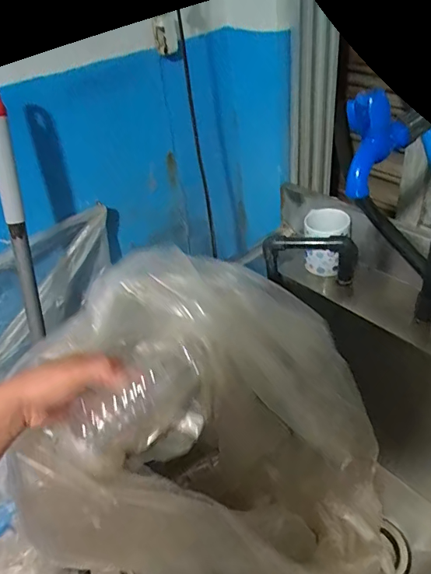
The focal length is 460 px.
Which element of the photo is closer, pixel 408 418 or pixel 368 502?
pixel 368 502

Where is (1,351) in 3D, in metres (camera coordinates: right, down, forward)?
(-0.388, 0.118, 0.830)

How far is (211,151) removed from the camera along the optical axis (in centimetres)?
99.8

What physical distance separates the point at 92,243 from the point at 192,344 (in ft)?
1.360

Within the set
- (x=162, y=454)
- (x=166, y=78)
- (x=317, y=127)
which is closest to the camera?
(x=162, y=454)

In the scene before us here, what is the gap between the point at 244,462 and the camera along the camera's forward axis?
0.766 meters

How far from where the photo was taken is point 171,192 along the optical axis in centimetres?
96.5

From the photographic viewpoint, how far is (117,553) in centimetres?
43.9

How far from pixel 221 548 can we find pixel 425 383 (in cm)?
54.5

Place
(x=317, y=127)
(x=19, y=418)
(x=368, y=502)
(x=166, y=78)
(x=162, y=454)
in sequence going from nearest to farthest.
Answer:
(x=19, y=418), (x=162, y=454), (x=368, y=502), (x=166, y=78), (x=317, y=127)

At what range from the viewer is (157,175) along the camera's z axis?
0.941 meters

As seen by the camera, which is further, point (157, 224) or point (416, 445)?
point (157, 224)

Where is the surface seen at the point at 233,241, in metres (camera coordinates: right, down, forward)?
(0.046, -0.115, 1.154)

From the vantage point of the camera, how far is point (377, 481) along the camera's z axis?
886 mm

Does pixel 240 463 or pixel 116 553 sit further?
pixel 240 463

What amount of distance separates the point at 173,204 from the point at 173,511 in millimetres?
656

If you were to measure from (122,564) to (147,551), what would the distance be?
0.99 inches

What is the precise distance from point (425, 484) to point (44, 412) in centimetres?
73.6

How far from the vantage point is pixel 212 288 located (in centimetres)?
53.7

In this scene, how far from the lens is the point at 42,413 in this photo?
0.433 metres

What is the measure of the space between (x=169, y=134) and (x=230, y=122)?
0.179 m

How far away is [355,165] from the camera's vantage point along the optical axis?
1.316 ft

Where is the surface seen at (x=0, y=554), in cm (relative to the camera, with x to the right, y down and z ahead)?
(-41.5, 51.6, 88.2)
